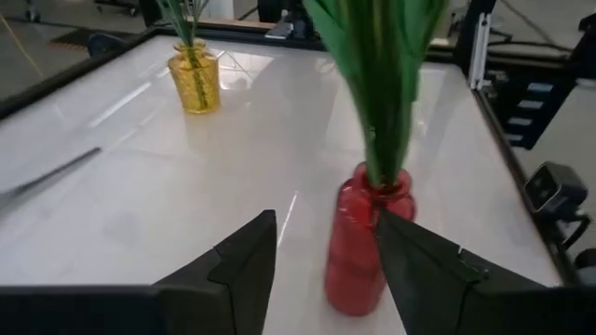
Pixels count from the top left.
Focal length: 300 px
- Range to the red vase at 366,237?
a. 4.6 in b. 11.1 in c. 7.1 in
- c. 7.1 in
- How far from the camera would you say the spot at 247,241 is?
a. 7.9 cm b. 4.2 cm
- a. 7.9 cm
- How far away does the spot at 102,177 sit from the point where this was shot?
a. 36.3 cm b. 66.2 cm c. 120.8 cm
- a. 36.3 cm
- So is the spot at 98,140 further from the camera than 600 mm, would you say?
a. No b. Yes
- a. No
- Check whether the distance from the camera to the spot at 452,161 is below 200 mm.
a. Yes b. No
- b. No
